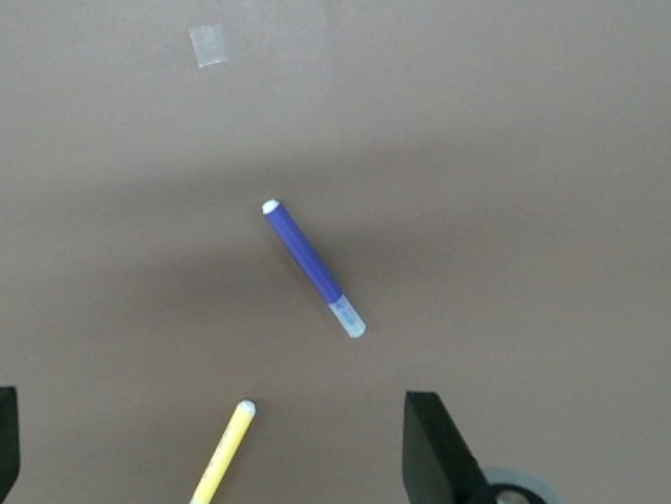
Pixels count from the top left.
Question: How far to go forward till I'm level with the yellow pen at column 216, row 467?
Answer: 36.2 cm

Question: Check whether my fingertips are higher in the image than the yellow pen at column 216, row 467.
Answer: yes

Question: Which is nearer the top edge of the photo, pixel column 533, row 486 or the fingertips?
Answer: the fingertips

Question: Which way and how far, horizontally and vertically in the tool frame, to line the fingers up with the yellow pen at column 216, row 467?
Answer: left: 2.2 cm / down: 22.9 cm

